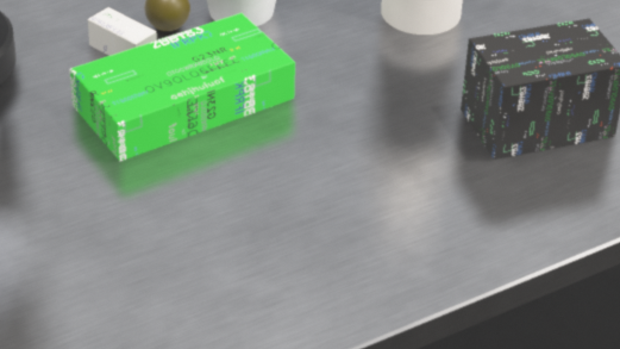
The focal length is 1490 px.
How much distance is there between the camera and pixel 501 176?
4.069 ft

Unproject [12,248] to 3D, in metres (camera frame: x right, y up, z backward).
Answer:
(-0.231, -0.057, -1.155)

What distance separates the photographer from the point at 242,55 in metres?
1.29

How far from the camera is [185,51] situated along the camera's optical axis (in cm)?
129.6

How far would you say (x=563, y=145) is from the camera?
4.174ft

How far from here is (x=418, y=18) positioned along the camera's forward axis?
138.7cm

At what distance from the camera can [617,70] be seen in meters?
1.24

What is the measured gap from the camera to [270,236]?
117.5cm

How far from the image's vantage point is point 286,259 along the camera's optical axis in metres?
1.16

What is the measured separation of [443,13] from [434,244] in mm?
298

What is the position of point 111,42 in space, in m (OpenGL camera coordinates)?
(-0.180, 0.119, -1.344)
